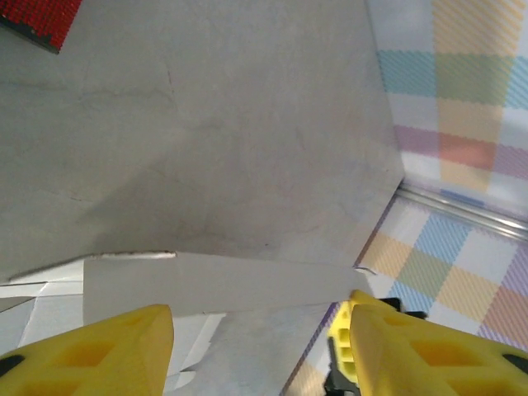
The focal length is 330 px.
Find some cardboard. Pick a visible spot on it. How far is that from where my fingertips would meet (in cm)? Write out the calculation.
Where the fingertips would meet: at (262, 321), depth ≈ 9.3 cm
Cardboard: at (196, 284), depth ≈ 13.8 cm
Forward = object depth - fingertip depth = 13.8 - 9.3 = 4.5 cm
Right of the fingertips ≈ -2.8 cm
Down from the fingertips ≈ 0.1 cm
Distance = sqrt(forward^2 + right^2 + down^2) = sqrt(4.5^2 + (-2.8)^2 + 0.1^2) = 5.3 cm
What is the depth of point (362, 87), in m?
0.468
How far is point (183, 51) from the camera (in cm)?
25.1
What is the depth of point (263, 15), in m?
0.294
